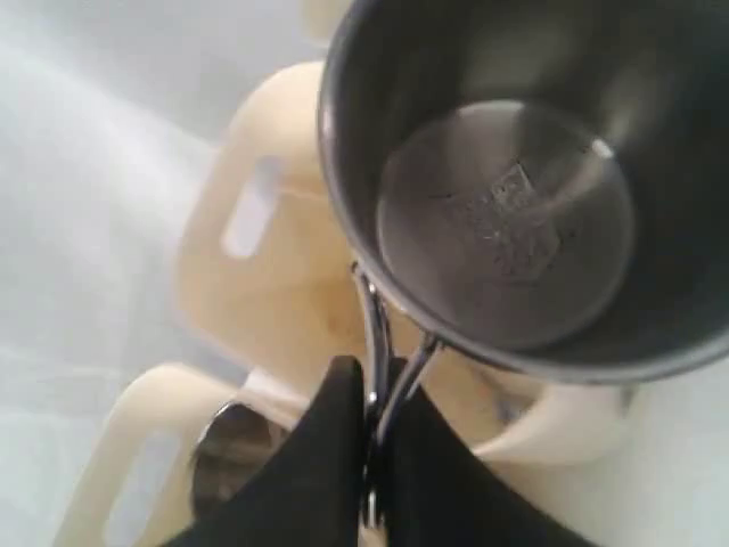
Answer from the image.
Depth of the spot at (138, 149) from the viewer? 17.1 in from the camera.
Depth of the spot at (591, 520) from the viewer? 11.7 in from the camera.
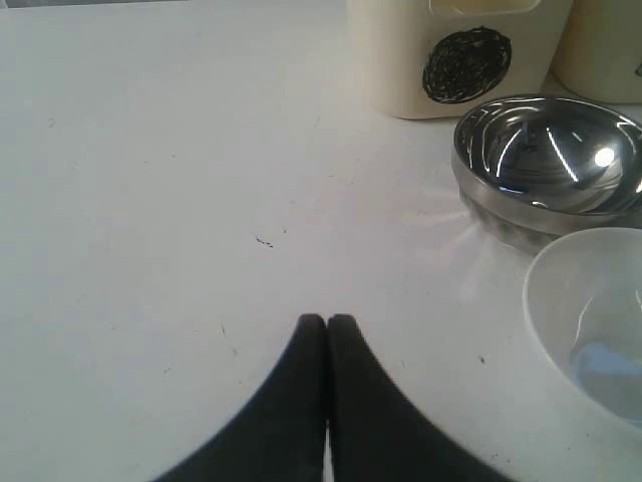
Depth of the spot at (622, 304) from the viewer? 9.5 in from the camera.
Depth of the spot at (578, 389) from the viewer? 7.6 in from the camera.
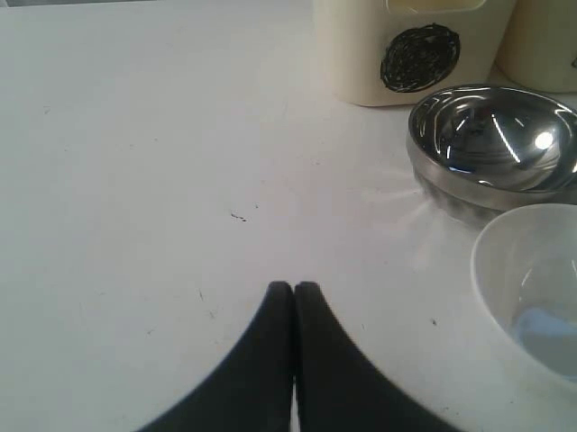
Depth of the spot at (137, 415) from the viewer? 8.0 in from the camera.
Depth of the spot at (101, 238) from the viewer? 11.3 in from the camera.
